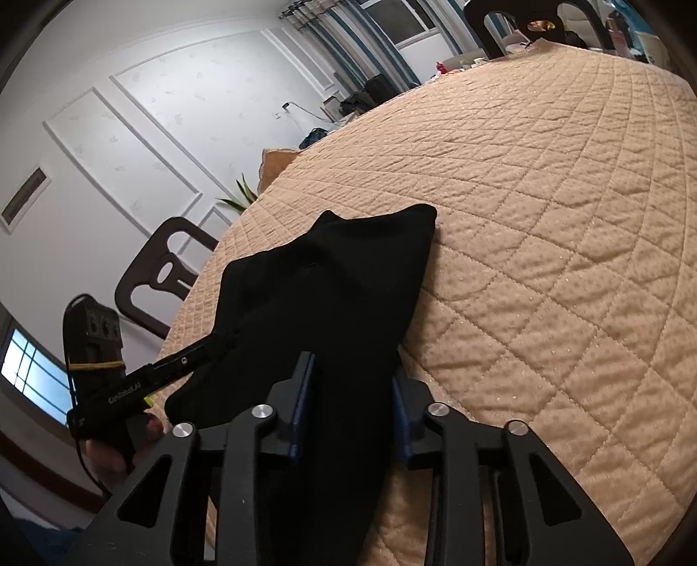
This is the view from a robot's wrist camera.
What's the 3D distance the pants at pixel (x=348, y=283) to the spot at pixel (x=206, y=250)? 158.5 cm
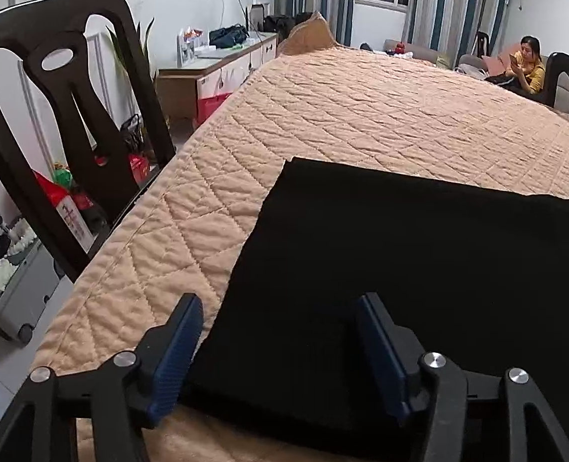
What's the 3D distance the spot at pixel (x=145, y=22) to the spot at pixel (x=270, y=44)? 140.8 cm
